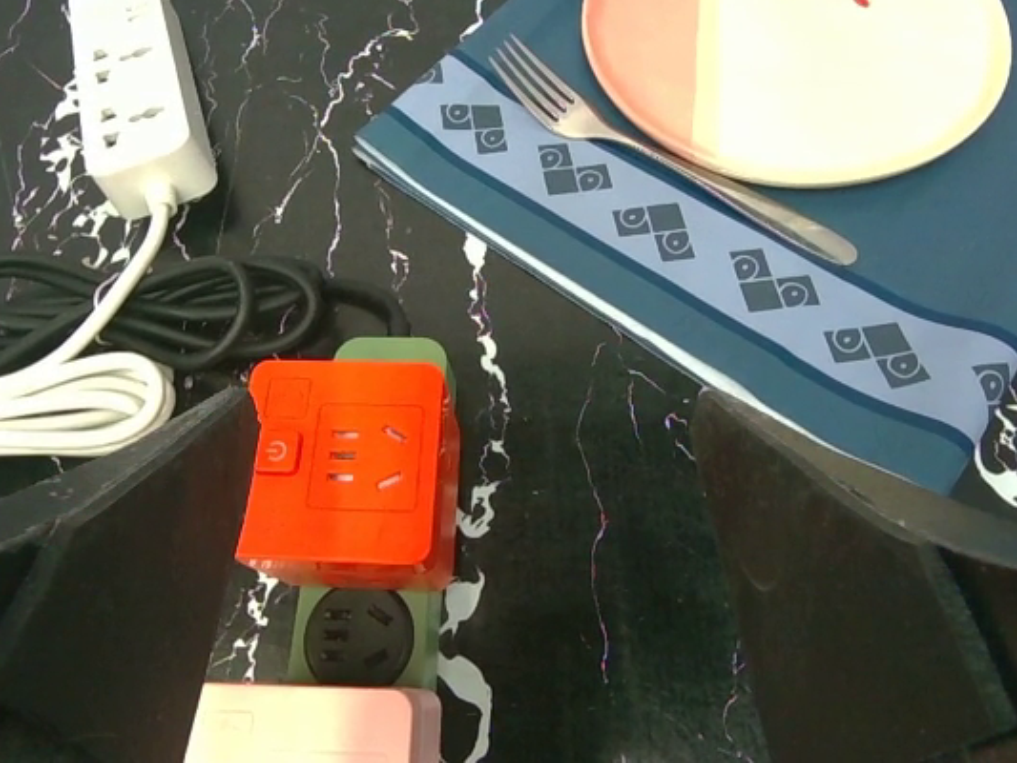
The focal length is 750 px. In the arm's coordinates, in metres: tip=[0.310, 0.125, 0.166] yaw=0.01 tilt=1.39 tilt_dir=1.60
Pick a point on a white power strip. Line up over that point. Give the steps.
White power strip: at (69, 409)
Where the gripper would land: (521, 564)
Offset right in the image: about -0.178 m
Offset up in the image: about 0.057 m
Image right, in the arm's axes = (cos(yaw), sin(yaw)) = (cos(0.01), sin(0.01)) = (1.000, 0.010)
Image up, in the arm's axes = (-sin(yaw), cos(yaw)) = (-0.010, 1.000)
Move = offset right * image right + offset up * image up = -0.178 * (1.000, 0.010) + 0.057 * (-0.010, 1.000) = (-0.179, 0.055) m
New position = tip + move = (0.310, 0.125) + (-0.179, 0.055) = (0.131, 0.180) m
Distance to move = sqrt((-0.179)^2 + 0.055^2) = 0.187 m
Lined up before moving (within 0.02 m)? 0.187 >= 0.02, so no
